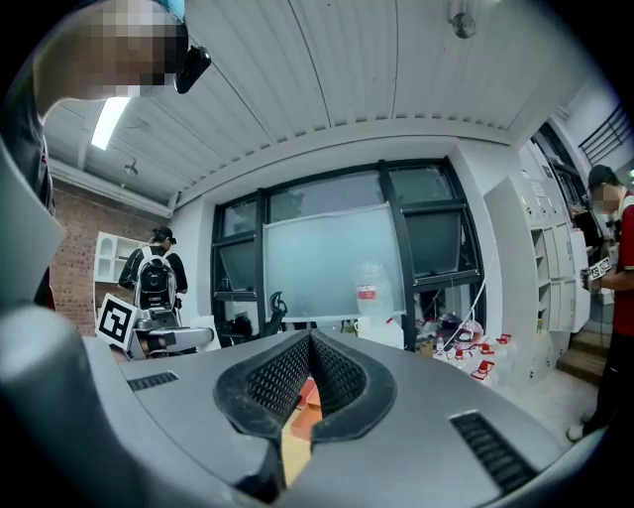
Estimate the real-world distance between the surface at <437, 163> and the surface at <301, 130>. approx 5.7 feet
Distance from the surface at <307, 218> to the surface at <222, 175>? Just about 4.6 feet.
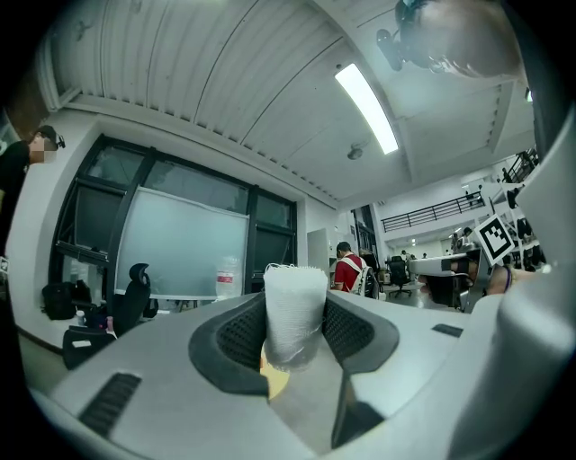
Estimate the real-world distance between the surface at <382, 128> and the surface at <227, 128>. approx 5.9 feet
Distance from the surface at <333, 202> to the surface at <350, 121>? Just about 6.7 feet.
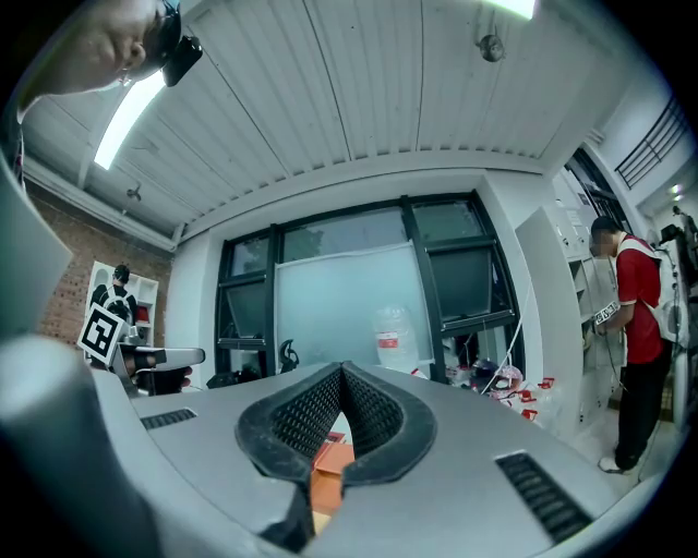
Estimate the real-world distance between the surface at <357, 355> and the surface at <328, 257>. approx 3.4 feet
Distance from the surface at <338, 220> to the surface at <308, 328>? Just about 4.2 feet.
